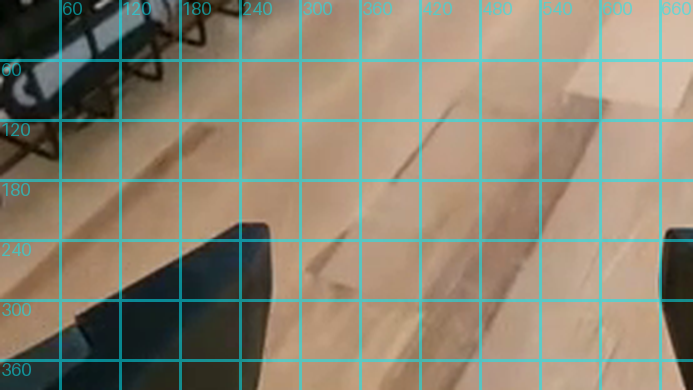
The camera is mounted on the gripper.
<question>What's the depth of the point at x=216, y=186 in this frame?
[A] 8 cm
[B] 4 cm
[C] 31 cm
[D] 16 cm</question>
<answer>C</answer>
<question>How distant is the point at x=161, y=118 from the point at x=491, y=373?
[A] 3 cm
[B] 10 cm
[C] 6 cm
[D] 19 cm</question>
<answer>D</answer>
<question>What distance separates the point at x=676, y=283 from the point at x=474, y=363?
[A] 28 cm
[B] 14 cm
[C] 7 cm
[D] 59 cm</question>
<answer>B</answer>
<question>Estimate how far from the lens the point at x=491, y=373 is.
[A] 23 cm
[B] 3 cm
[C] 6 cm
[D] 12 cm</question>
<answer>A</answer>
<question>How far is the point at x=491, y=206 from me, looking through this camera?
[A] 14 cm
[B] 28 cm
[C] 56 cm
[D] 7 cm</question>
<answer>B</answer>
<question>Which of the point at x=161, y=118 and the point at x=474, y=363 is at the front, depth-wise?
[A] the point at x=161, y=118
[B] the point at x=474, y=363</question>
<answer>B</answer>
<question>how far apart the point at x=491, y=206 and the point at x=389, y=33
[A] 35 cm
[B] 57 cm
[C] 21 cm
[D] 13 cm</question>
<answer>D</answer>
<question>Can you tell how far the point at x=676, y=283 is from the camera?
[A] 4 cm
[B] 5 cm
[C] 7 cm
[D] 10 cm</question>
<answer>D</answer>
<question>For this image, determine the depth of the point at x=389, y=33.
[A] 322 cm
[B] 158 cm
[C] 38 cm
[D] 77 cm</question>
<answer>C</answer>
